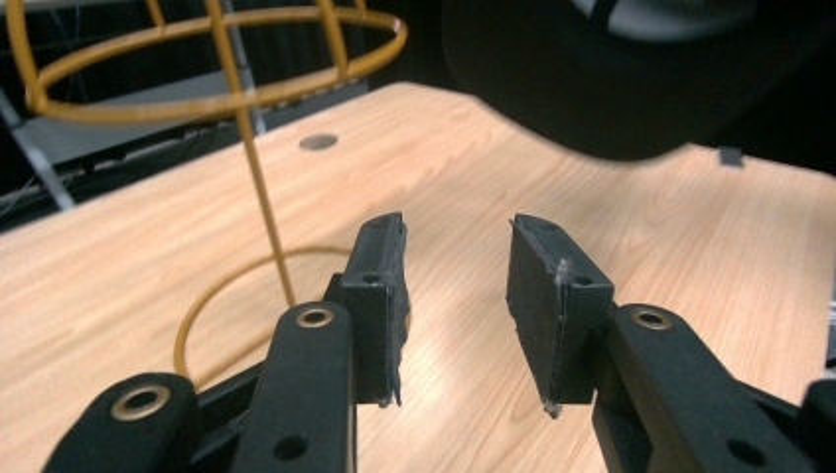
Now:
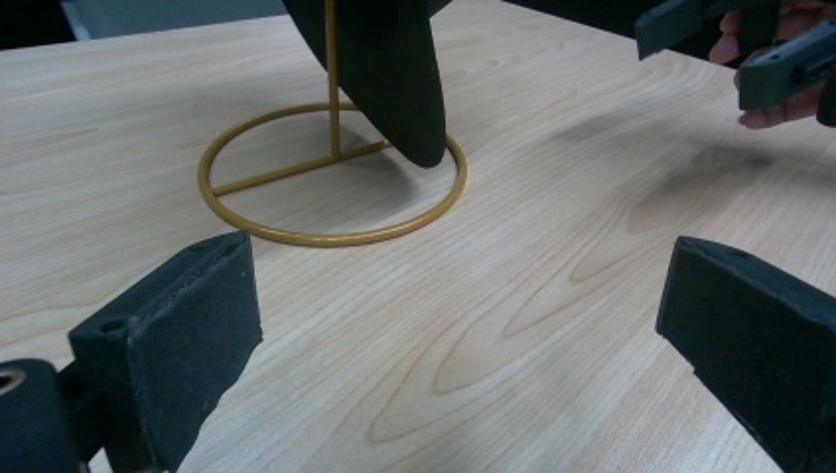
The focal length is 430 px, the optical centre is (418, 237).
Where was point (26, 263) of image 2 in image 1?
out of view
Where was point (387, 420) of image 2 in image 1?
out of view
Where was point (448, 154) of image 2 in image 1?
hidden
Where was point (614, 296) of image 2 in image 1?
[550, 431]
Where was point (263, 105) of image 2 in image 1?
[224, 266]
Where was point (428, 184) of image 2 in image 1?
hidden
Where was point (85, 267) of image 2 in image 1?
out of view
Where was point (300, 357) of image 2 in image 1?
out of view
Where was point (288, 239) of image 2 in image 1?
hidden
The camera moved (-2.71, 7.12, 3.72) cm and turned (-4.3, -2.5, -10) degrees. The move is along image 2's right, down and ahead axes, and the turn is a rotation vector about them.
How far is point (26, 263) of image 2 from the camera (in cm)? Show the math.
Match in image 1: out of view, so can't triangulate
Depth ≈ 18.9 cm
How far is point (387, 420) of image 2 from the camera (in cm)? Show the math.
Match in image 1: out of view, so can't triangulate
Depth ≈ 14.6 cm
